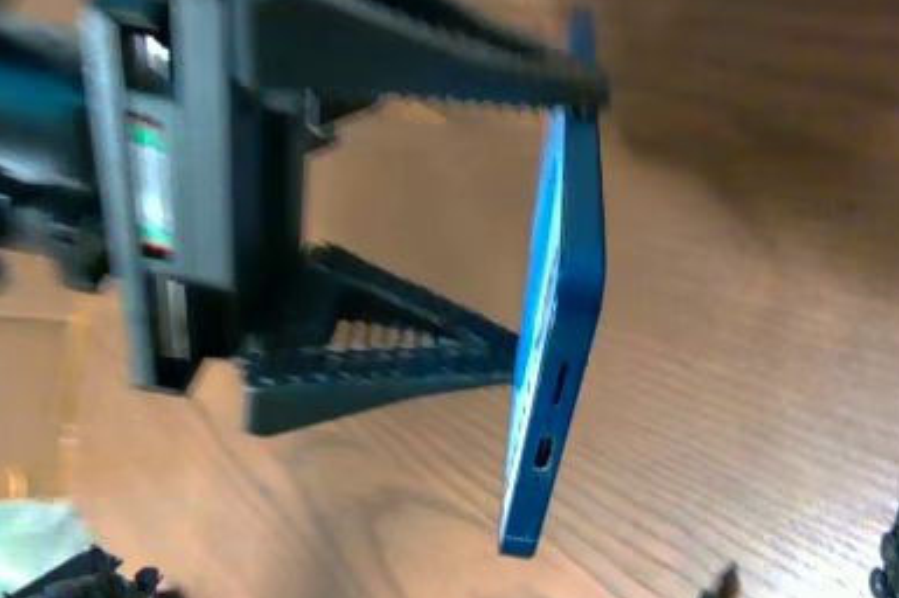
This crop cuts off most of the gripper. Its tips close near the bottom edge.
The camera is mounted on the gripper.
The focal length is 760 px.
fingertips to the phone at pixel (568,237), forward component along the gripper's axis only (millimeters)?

45 mm

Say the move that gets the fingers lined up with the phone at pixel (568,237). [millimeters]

15 mm right and 32 mm up

